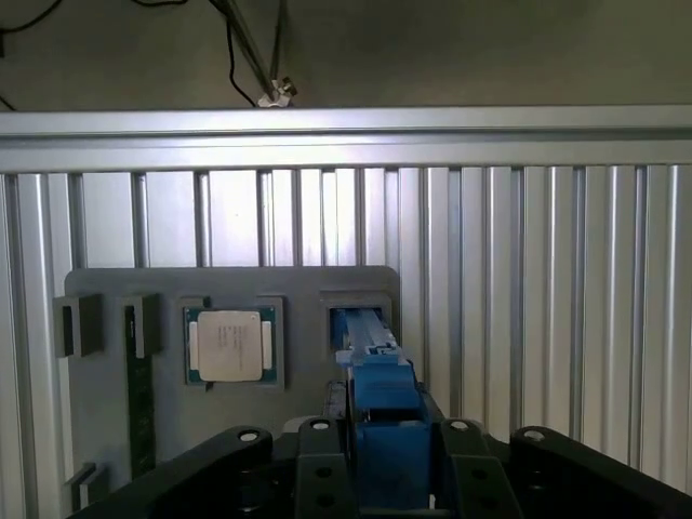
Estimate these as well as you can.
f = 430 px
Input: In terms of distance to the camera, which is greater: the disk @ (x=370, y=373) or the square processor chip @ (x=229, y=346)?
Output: square processor chip
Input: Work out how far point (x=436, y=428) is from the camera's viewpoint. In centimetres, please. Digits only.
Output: 10.8
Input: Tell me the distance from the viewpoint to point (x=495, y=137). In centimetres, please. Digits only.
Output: 26.9
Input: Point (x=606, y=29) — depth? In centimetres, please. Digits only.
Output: 107.7
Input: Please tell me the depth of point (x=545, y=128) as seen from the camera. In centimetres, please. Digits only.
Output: 26.7
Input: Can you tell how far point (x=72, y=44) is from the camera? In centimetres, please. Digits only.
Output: 106.1
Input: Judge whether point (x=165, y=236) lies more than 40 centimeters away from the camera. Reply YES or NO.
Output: NO
